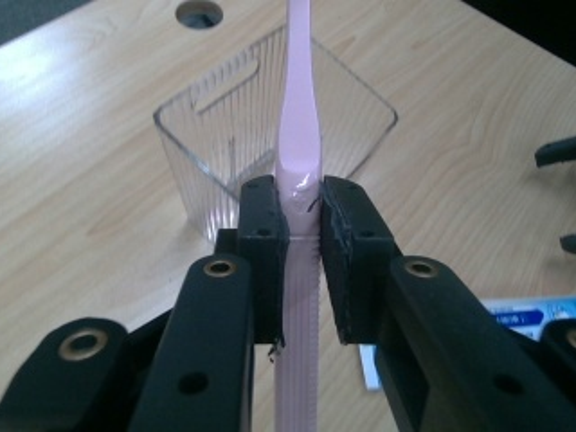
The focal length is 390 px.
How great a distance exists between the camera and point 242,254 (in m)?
0.08

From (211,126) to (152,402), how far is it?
0.691 feet

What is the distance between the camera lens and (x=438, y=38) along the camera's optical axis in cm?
42.9

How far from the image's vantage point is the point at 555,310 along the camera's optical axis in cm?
26.5

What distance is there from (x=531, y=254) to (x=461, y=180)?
0.08 metres

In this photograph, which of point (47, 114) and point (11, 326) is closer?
point (11, 326)

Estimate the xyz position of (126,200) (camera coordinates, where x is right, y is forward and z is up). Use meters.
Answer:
(-0.124, 0.296, 0.012)

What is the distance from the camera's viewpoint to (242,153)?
29.8cm

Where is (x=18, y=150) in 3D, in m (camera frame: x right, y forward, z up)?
(-0.215, 0.303, 0.053)

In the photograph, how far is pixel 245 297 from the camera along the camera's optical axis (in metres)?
0.07

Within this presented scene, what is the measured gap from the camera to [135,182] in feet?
1.00

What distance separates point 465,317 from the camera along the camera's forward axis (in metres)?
0.06

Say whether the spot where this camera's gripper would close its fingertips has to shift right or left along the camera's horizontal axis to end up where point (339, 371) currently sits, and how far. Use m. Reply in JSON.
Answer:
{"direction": "right", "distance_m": 0.028}

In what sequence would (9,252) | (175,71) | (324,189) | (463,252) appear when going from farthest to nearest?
(175,71) > (463,252) > (9,252) > (324,189)

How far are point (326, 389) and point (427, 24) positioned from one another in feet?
1.30

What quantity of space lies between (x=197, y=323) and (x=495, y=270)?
307 mm

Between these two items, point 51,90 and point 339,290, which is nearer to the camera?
point 339,290

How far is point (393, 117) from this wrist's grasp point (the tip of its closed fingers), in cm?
14.1

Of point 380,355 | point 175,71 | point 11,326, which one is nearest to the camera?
point 380,355

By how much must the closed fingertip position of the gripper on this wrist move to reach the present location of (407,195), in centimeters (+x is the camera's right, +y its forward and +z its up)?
(9.4, 22.0, 1.9)

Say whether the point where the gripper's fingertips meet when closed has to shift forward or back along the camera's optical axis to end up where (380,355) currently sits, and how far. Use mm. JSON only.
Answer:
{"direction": "back", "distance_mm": 29}

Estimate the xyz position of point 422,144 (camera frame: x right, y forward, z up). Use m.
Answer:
(0.121, 0.359, 0.065)

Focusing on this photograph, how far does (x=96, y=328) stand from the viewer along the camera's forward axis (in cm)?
6.2

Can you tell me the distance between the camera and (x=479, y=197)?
1.120 feet

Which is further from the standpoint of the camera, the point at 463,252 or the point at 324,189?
the point at 463,252

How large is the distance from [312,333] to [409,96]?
13.22 inches

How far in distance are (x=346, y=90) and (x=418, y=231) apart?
13.6 cm
